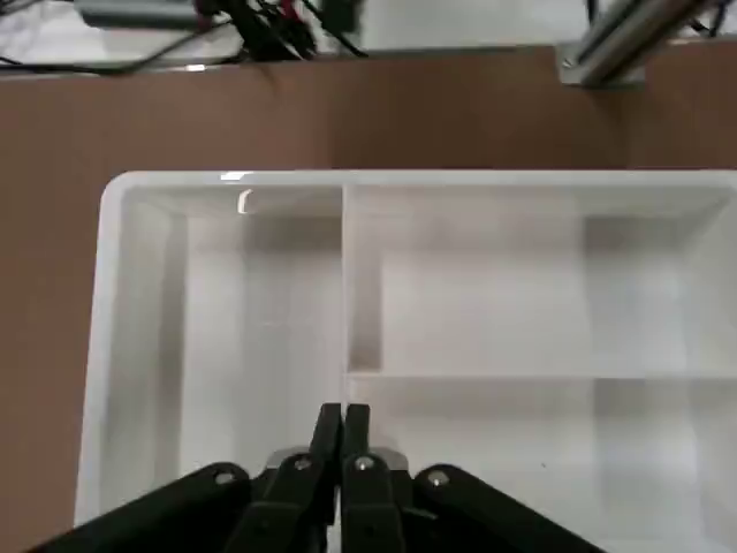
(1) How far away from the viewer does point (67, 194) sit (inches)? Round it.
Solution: 15 inches
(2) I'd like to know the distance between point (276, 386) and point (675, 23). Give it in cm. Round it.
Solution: 36 centimetres
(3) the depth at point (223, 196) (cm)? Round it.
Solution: 18 centimetres
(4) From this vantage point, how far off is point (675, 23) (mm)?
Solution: 311 millimetres
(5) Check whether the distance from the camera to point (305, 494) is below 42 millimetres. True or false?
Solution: False
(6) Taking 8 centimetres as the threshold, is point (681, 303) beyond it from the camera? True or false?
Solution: True
